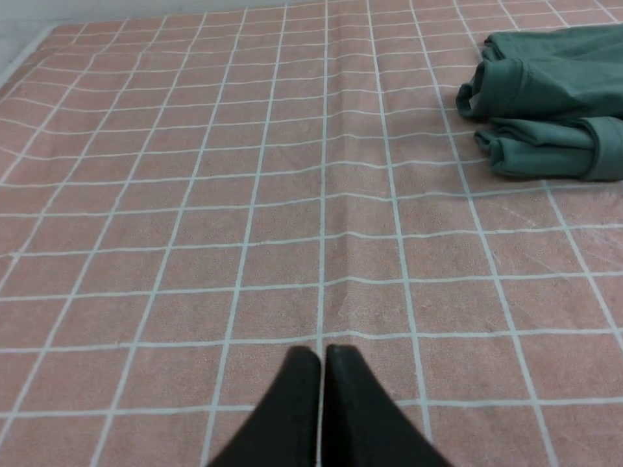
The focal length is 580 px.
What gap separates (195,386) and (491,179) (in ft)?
0.756

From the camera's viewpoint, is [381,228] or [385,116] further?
[385,116]

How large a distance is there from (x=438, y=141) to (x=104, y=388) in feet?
0.913

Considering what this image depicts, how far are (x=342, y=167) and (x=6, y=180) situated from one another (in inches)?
9.69

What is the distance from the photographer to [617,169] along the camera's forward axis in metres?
0.358

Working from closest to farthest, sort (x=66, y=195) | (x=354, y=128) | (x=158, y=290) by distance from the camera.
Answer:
(x=158, y=290) < (x=66, y=195) < (x=354, y=128)

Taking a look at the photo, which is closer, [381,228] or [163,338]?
[163,338]

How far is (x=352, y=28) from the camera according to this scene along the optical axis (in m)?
0.614

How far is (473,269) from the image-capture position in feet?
1.047

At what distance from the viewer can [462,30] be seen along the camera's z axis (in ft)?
1.923

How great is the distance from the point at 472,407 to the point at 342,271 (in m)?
0.105

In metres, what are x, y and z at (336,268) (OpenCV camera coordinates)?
(0.014, 0.020, 0.329)

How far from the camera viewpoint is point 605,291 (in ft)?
0.982

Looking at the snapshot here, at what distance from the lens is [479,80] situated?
422 millimetres

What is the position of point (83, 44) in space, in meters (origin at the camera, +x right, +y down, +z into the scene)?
(-0.250, -0.208, 0.649)

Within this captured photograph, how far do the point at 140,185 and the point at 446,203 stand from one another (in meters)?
0.211

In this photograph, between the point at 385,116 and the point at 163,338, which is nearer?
the point at 163,338

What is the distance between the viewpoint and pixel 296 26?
0.633 metres

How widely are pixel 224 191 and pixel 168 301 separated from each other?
0.105 metres

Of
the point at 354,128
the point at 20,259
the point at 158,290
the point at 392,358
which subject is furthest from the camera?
the point at 354,128

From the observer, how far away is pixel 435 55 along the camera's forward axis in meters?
0.544

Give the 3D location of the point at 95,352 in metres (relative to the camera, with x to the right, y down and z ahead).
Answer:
(-0.109, 0.060, 0.296)

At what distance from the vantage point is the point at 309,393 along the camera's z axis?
9.4 centimetres
